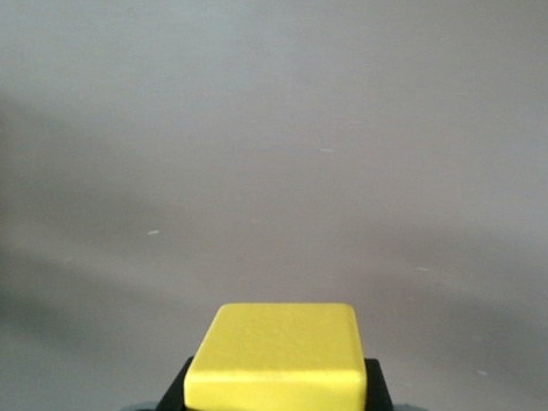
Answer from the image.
> please estimate depth for the point at 488,255
Measure in cm.
About 39.4 centimeters
> The point at 239,326 closer than 12 centimeters to the lens? Write 1 for yes and 0 for no.
0
> What's the distance to the point at 500,320 from the camera position, in cm?
About 40.2 centimeters
> What's the range from the camera to the point at 28,98, in cm?
About 46.1 centimeters
> Please tell me the depth of the point at 15,80 as seen from the camera. Measure in cm.
About 46.1 centimeters
